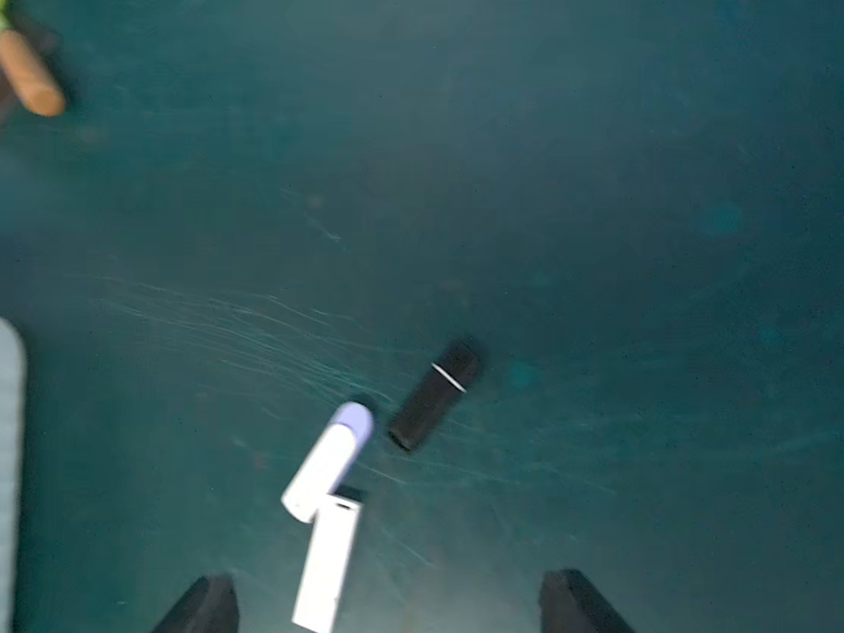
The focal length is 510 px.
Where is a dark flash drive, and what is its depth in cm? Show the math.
Position in the image: (448, 376)
Opposite edges: (394, 441), (473, 349)
Span in pixels = sqrt((473 - 394)**2 + (441 - 349)**2) = 121 px
Actual span ~ 5.8 cm
Distance from the camera = focal length * actual span / span in pixels = 510 * 5.8 / 121 = 24.4 cm
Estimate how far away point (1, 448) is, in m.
0.290
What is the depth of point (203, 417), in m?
0.291
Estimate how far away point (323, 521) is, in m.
0.252
